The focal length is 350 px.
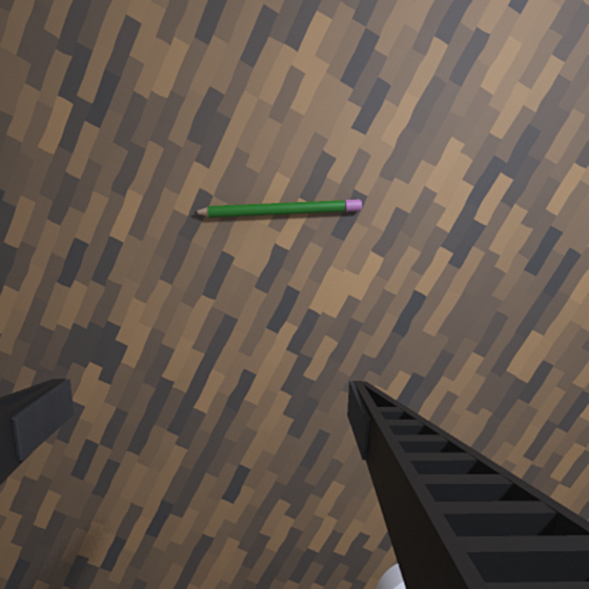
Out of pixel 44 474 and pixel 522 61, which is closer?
pixel 522 61

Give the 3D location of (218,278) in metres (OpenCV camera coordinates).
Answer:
(-0.059, -0.013, 0.270)

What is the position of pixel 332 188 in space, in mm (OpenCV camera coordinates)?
(29, -79, 260)

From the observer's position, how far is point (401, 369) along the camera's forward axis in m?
0.287

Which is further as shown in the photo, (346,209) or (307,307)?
(307,307)

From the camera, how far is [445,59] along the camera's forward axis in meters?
0.246

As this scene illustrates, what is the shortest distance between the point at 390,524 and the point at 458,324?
0.796 feet

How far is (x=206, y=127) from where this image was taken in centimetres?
25.0

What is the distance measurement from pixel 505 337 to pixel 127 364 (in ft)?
1.007

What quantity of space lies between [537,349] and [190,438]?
297 millimetres

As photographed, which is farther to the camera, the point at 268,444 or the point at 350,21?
the point at 268,444

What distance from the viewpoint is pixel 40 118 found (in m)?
0.247

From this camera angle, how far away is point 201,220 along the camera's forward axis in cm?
26.2

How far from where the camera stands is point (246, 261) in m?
0.268

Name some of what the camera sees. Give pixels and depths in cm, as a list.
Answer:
- pen [281,208]: 25.4 cm

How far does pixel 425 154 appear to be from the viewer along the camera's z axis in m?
0.257

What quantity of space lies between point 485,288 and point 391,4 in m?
0.215

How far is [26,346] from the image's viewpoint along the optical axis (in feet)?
0.908
